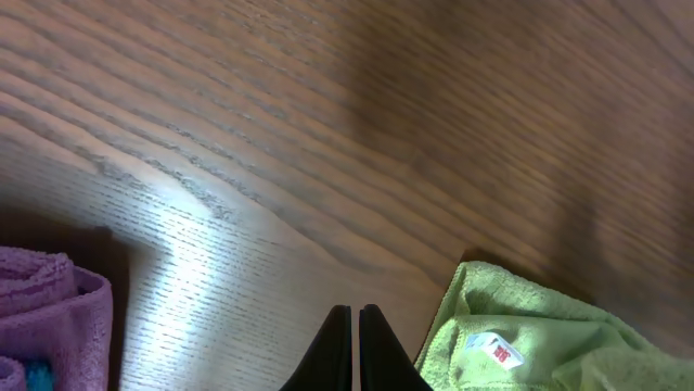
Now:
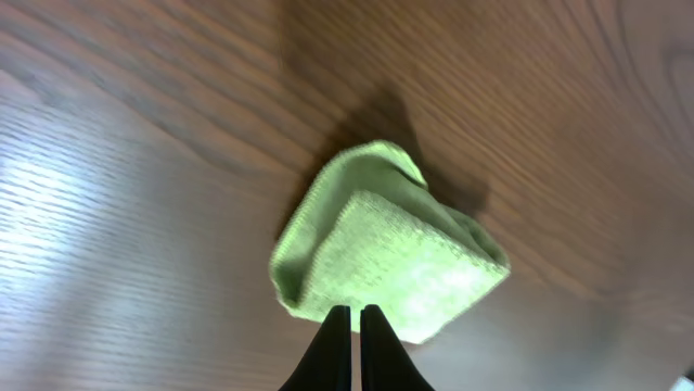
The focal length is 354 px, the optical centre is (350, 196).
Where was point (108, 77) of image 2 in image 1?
[264, 192]
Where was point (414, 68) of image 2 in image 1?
[542, 162]
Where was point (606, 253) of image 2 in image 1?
out of view
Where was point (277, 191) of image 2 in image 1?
[400, 287]
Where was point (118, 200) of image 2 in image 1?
[262, 295]
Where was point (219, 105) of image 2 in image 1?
[351, 210]
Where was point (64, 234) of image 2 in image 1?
[216, 324]
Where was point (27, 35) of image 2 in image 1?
[211, 166]
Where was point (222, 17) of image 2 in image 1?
[358, 135]
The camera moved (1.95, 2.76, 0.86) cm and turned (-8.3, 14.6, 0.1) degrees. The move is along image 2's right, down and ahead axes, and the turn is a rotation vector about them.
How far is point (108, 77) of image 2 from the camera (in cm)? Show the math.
Same point in image 1: (264, 192)
Lens distortion: small
Without the rotation = (264, 192) rotated by (8.3, -14.6, -0.1) degrees = (158, 137)
Disparity in y = 137 - 77 = 60 px
Pixels from centre = 137 - 196 = -59 px
Depth = (focal length * move down - pixels from centre * move ahead) / disparity = (354 * 2.76 - (-59) * 0.86) / 60 = (977.04 - (-50.74)) / 60 = 1027.78 / 60 = 17.1 cm
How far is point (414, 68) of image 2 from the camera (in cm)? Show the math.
Same point in image 1: (542, 162)
Lens distortion: small
Without the rotation = (542, 162) rotated by (8.3, -14.6, -0.1) degrees = (440, 115)
Disparity in y = 115 - 68 = 47 px
Pixels from centre = 115 - 196 = -81 px
Depth = (focal length * move down - pixels from centre * move ahead) / disparity = (354 * 2.76 - (-81) * 0.86) / 47 = (977.04 - (-69.66)) / 47 = 1046.7 / 47 = 22.3 cm
